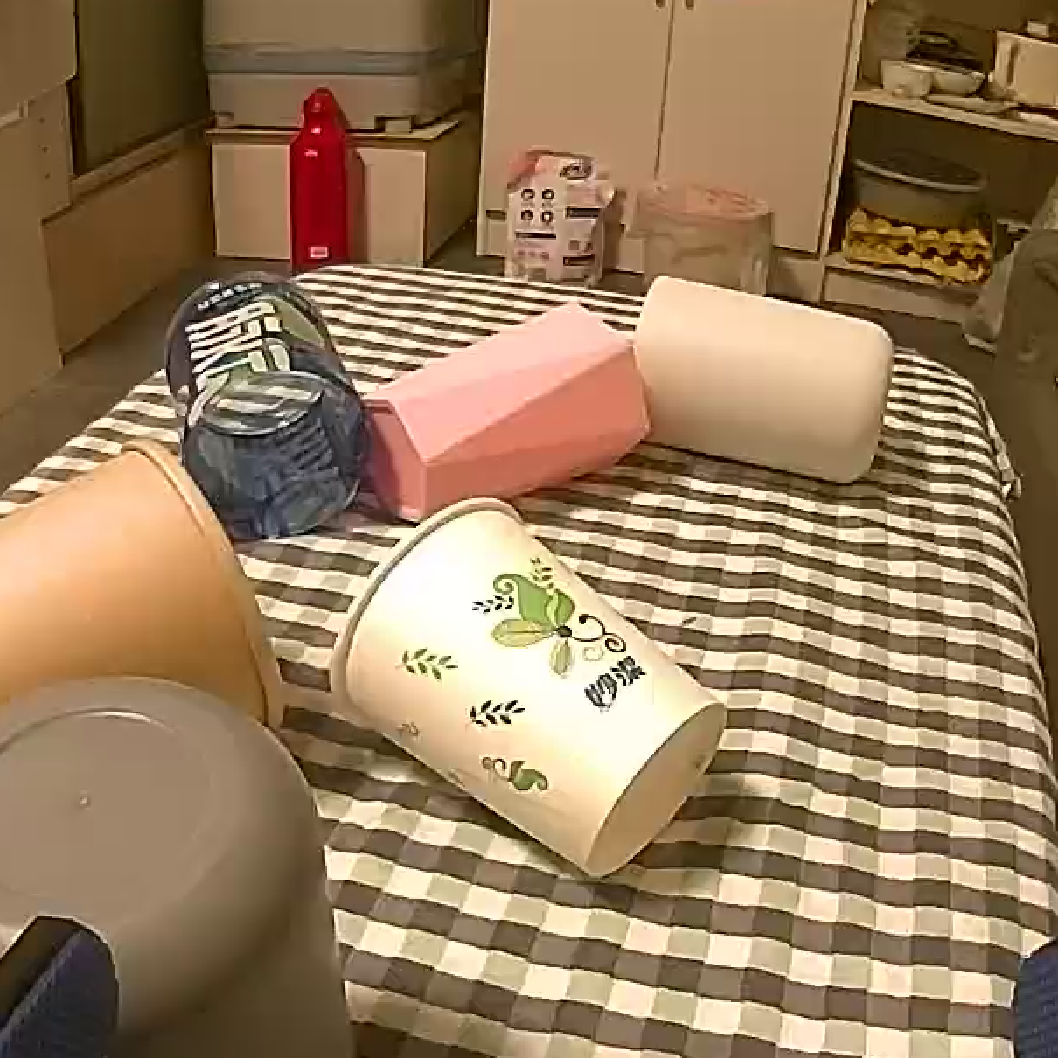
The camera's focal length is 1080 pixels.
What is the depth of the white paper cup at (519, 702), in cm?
26.1
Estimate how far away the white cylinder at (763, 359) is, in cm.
43.9
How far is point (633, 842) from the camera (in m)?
0.260
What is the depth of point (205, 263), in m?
2.069
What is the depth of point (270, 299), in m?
0.391
